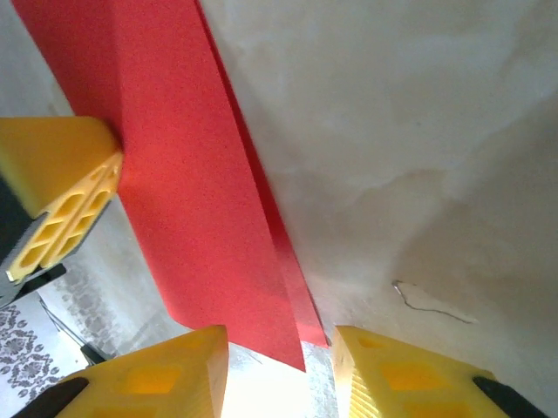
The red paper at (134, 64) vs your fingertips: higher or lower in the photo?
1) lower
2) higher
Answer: 2) higher
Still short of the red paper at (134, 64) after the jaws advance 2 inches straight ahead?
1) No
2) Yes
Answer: 1) No
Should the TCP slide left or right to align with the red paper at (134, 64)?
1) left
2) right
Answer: 1) left
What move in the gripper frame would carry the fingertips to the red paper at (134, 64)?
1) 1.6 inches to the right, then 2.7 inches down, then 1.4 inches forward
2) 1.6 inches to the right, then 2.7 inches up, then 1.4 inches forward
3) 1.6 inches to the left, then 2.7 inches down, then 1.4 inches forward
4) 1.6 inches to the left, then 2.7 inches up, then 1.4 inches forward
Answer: 4) 1.6 inches to the left, then 2.7 inches up, then 1.4 inches forward
